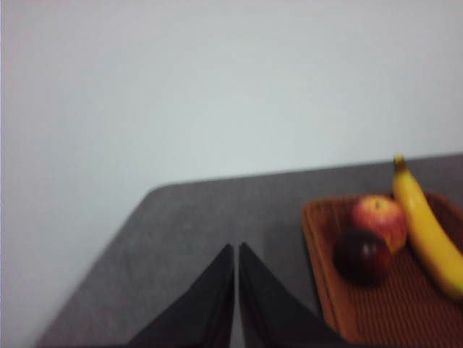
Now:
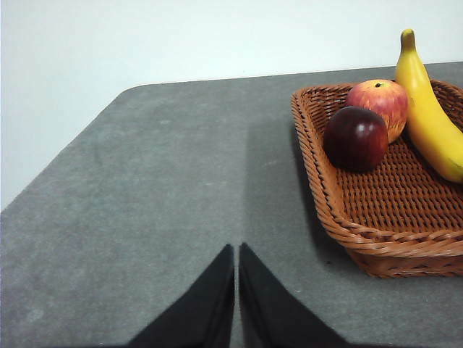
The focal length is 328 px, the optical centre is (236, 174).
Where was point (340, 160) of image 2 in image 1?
[350, 276]
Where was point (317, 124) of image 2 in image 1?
[326, 234]
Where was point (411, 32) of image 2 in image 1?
[402, 159]
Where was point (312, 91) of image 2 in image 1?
[320, 205]
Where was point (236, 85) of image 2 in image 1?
[250, 183]
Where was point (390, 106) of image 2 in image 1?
[390, 225]
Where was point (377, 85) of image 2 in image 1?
[377, 205]
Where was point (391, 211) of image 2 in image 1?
[400, 332]
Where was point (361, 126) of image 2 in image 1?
[365, 248]
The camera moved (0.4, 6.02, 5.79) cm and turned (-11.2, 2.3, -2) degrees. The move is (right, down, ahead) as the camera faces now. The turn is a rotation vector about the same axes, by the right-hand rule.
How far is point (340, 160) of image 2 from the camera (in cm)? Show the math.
Match in image 1: (350, 276)
Lens distortion: small
Without the rotation = (350, 276) rotated by (11.2, -2.3, 2) degrees = (329, 212)
Shift in y = 212 − 160 = 52 px
Pixels from centre = 212 − 174 = 38 px
Depth = (focal length × move down − pixels from centre × move ahead) / shift = (328 × 6.02 − 38 × 5.79) / 52 = (1974.56 − 220.02) / 52 = 1754.54 / 52 = 33.7 cm
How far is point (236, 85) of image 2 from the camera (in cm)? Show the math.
Match in image 1: (250, 183)
Lens distortion: small
Without the rotation = (250, 183) rotated by (11.2, -2.3, 2) degrees = (238, 119)
Shift in y = 119 − 85 = 34 px
Pixels from centre = 119 − 174 = -55 px
Depth = (focal length × move down − pixels from centre × move ahead) / shift = (328 × 6.02 − (-55) × 5.79) / 34 = (1974.56 − (-318.45)) / 34 = 2293.01 / 34 = 67.4 cm
